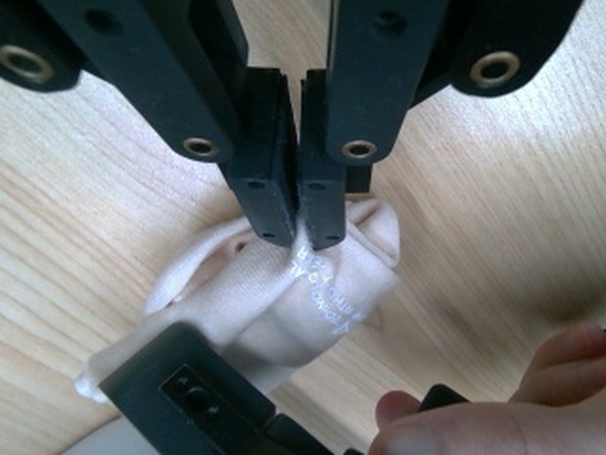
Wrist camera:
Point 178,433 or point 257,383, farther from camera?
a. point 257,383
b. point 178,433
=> a
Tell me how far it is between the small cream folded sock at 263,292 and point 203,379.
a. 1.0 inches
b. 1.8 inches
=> a
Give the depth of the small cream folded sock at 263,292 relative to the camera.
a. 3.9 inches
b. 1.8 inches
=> a
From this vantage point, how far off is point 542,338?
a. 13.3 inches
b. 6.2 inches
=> b
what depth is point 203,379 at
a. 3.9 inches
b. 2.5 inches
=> a
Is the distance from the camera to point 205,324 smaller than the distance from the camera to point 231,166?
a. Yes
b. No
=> b
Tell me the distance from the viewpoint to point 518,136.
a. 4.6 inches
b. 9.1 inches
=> a
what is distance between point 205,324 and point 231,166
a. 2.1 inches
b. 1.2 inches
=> a
